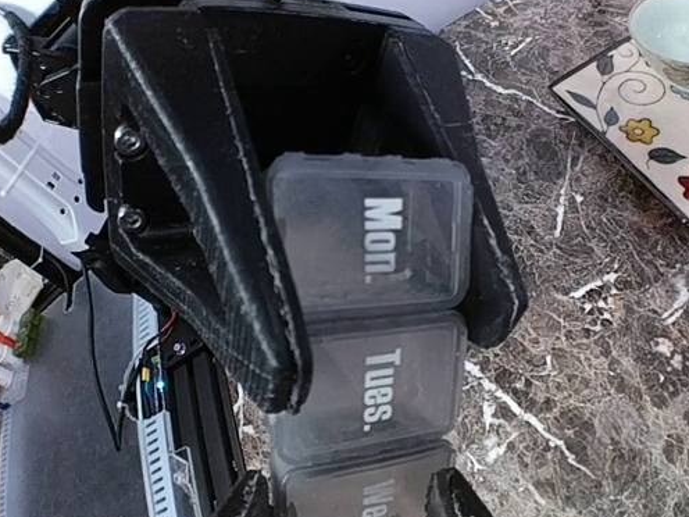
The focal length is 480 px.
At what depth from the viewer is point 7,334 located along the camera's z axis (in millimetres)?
688

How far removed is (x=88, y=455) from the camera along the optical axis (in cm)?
48.0

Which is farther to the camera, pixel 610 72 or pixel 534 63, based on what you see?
pixel 534 63

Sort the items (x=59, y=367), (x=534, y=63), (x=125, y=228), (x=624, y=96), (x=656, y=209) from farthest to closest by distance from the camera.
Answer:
(x=59, y=367)
(x=534, y=63)
(x=624, y=96)
(x=656, y=209)
(x=125, y=228)

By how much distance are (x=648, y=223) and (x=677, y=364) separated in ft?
0.379

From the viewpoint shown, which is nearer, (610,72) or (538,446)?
(538,446)

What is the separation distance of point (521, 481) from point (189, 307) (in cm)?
26.9

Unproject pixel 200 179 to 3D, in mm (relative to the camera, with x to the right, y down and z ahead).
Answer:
(-22, -12, 70)

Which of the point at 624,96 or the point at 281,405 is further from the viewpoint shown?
the point at 624,96

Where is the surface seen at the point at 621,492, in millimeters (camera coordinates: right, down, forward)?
(170, 145, 235)

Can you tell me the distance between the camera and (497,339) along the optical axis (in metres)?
0.089

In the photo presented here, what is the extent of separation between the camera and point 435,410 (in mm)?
93

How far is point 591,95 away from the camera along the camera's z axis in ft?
1.277

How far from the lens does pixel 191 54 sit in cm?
7.9

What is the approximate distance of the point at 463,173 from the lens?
86 mm

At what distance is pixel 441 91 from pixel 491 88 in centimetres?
42.5

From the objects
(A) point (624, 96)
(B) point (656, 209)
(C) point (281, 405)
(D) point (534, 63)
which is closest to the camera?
(C) point (281, 405)

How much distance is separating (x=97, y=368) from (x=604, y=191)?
1.998 ft

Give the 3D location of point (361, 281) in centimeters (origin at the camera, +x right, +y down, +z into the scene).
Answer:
(0.3, 0.4, 8.2)

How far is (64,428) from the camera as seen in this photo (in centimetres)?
52.9

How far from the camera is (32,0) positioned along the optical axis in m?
0.200

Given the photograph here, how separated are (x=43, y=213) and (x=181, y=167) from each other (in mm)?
398

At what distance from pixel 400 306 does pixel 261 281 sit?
3.0 centimetres
